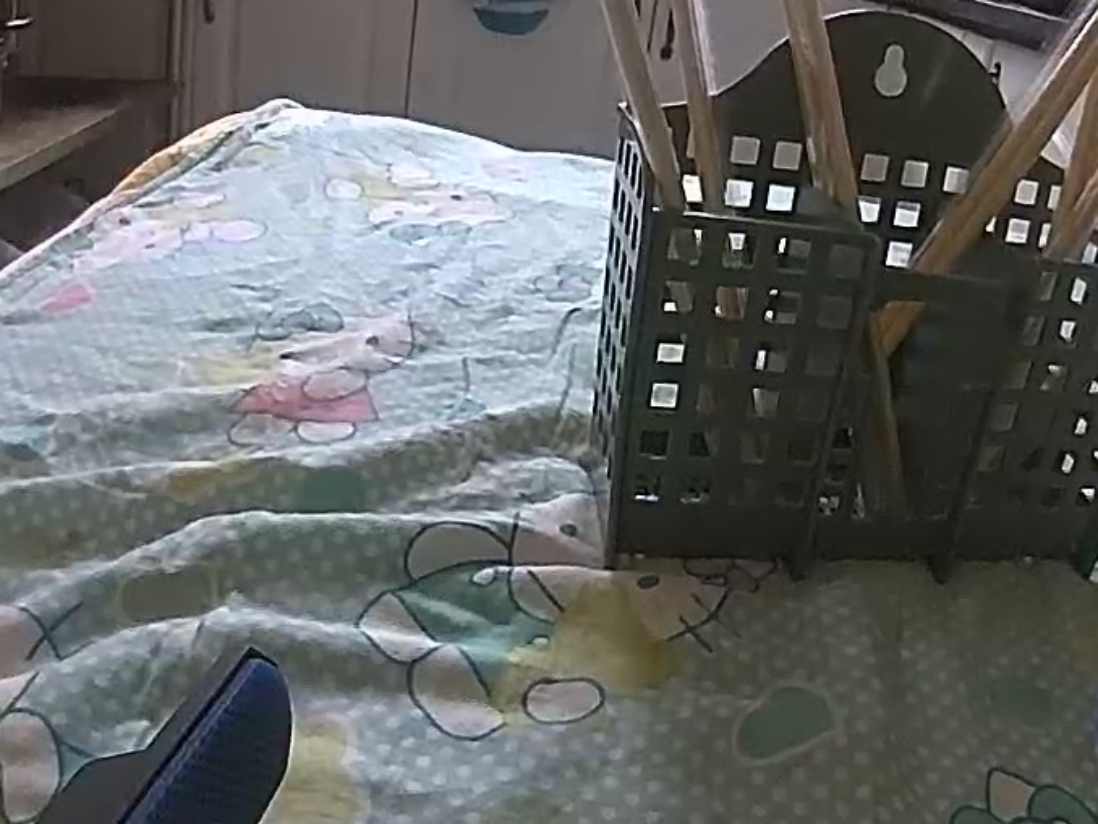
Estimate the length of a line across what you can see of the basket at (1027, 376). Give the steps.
Real size ≈ 17.5 cm
Opposite edges: (891, 557), (910, 19)
Size in the image = √((910 − 891)² + (557 − 19)²) = 538 px
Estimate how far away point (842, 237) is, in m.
0.256
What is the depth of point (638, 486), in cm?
28.3
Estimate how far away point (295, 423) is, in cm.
32.3
